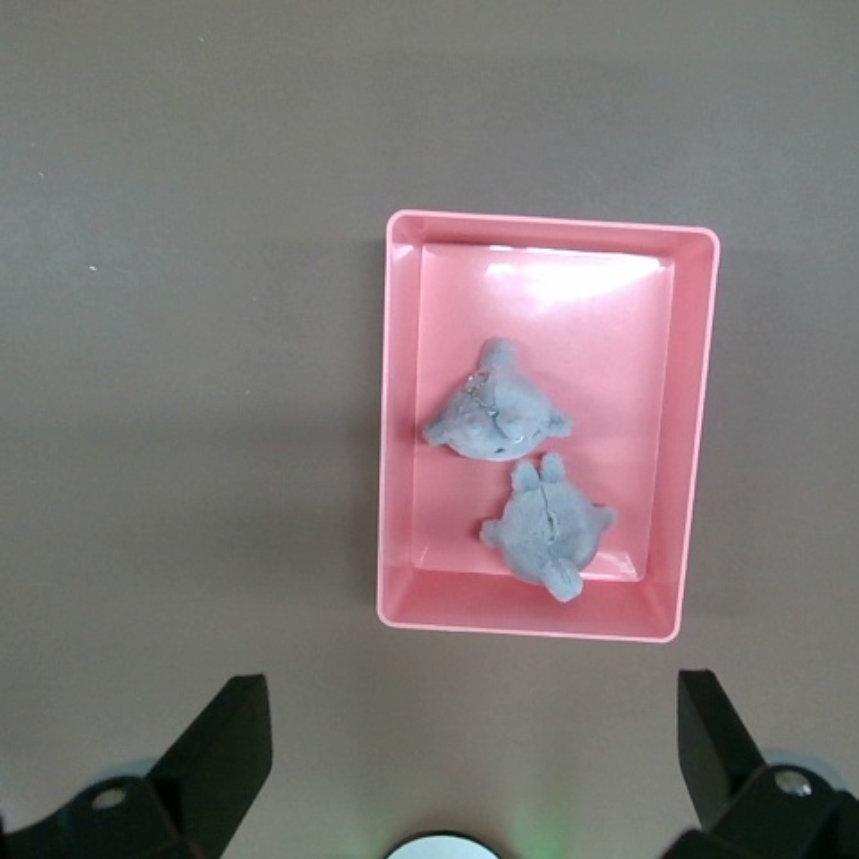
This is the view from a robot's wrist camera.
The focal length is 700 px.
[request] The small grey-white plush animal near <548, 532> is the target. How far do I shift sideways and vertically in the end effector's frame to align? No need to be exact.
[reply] 2 inches to the right, 3 inches down.
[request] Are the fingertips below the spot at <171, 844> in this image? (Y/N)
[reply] N.
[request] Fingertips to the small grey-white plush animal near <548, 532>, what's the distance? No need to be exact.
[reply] 16 inches.
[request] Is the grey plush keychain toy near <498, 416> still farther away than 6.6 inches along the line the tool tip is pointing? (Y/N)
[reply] Y.
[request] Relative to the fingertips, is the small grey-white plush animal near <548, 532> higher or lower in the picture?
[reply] Higher.
